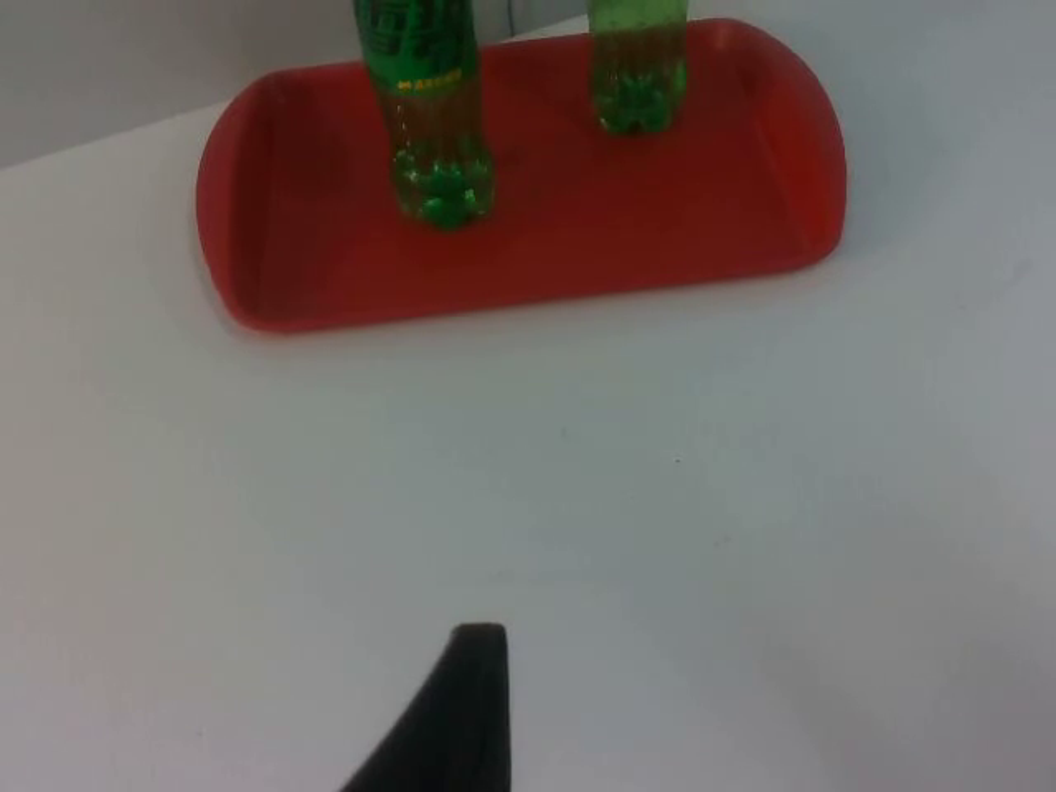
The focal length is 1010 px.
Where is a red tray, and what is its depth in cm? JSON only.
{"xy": [735, 193], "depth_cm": 61.8}
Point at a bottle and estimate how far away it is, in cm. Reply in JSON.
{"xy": [419, 42], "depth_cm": 51.4}
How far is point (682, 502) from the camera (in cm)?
48.0
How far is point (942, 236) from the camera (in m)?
0.59
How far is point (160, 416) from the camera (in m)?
0.54
